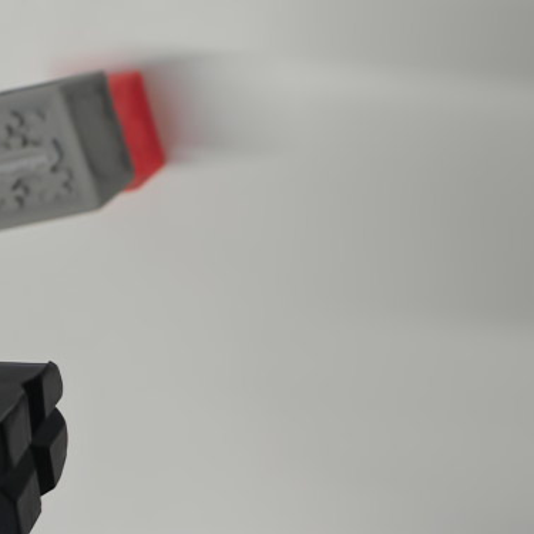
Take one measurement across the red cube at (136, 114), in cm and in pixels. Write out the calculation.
Physical size ≈ 5.9 cm
Edge pixels: (129, 71), (147, 180)
Apparent size = √((147 − 129)² + (180 − 71)²) = 110 px
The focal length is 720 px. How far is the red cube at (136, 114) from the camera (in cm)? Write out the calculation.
Depth = focal length × physical size ÷ apparent size = 720 × 5.9 ÷ 110 = 38.6 cm
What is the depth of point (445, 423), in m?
0.45
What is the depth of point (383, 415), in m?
0.45
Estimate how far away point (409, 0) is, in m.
0.38
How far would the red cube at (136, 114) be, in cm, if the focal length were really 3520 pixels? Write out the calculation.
Depth = focal length × physical size ÷ apparent size = 3520 × 5.9 ÷ 110 = 188.8 cm
